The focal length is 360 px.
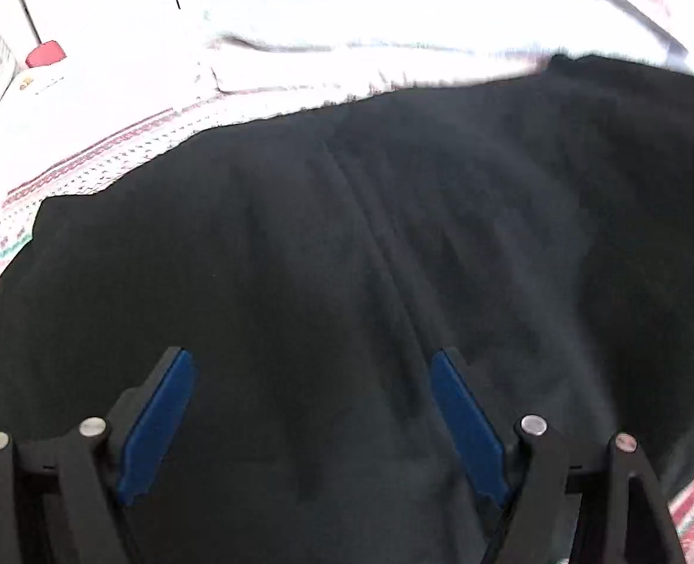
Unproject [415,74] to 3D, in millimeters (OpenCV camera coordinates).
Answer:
(83, -234, 359)

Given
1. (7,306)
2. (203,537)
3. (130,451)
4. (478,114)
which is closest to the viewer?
(130,451)

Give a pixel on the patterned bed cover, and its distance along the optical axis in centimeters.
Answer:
(88,171), 34.2 centimeters

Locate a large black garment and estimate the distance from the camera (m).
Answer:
(383,271), 0.185 m

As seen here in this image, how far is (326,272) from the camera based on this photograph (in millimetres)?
188

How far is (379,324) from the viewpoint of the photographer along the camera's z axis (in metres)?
0.166

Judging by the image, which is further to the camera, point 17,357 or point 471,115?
point 471,115

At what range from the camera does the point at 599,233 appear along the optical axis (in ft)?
0.618

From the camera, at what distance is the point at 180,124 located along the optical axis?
370mm

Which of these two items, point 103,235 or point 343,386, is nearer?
point 343,386

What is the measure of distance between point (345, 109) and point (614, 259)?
0.245m

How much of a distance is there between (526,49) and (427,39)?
128 mm

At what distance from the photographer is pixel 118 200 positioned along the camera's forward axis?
25.0 centimetres

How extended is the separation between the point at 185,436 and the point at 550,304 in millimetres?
198

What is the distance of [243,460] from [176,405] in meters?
0.064

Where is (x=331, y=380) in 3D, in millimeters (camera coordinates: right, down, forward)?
(-7, 44, 157)

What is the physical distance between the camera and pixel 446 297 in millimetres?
176

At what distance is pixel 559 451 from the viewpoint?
0.065 meters

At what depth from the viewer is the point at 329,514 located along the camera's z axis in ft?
0.425
